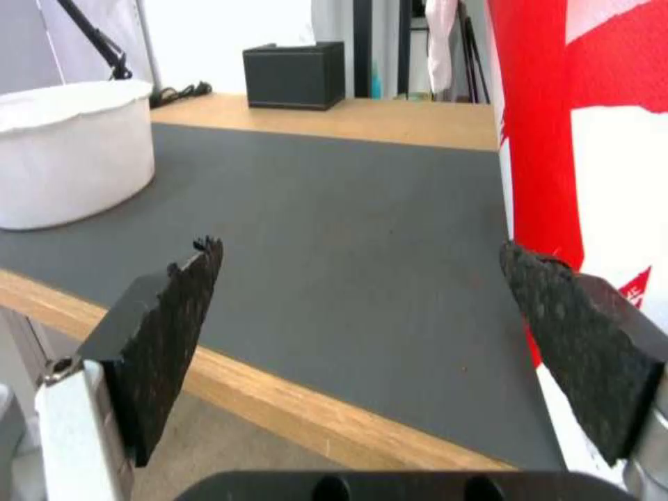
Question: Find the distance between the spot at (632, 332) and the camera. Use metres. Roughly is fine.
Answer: 0.08

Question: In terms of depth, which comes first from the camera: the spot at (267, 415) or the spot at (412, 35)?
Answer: spot at (267, 415)

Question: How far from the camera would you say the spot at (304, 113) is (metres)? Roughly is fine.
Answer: 0.74

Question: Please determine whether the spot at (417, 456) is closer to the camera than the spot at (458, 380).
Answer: Yes

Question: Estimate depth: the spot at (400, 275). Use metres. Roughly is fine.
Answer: 0.31

